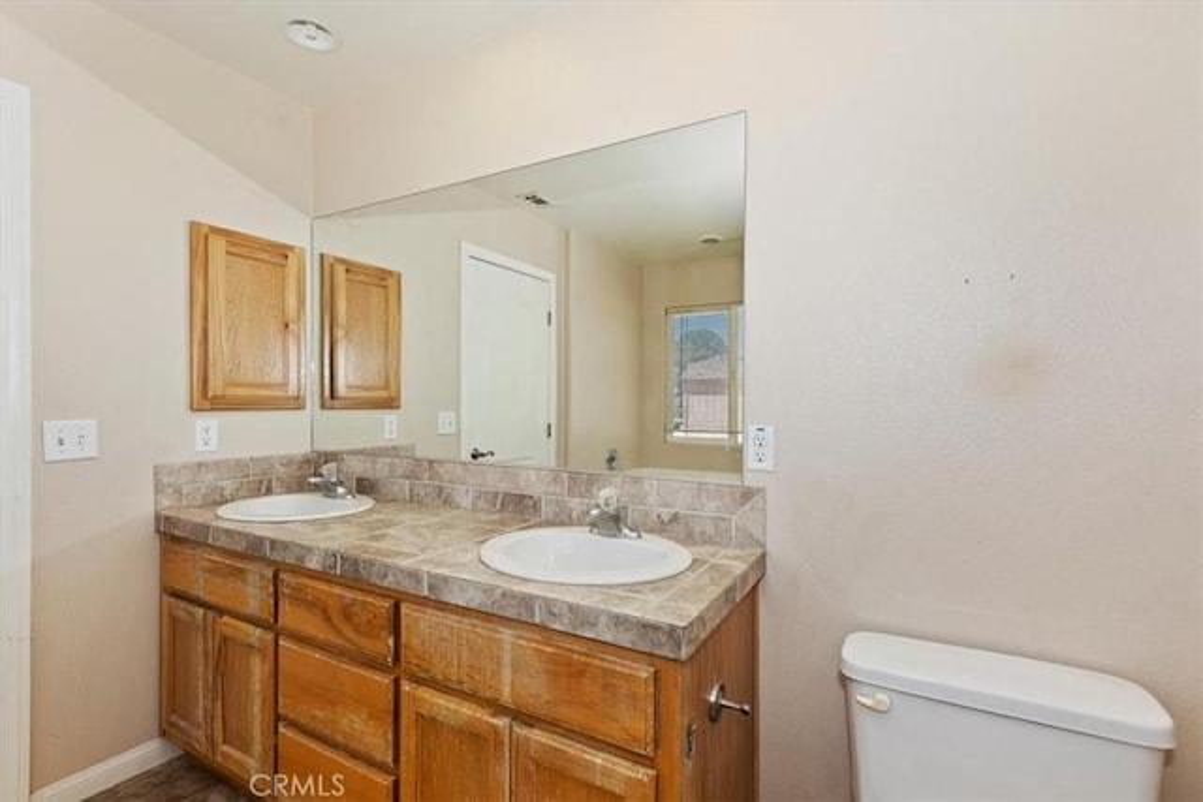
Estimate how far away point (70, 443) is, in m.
1.67
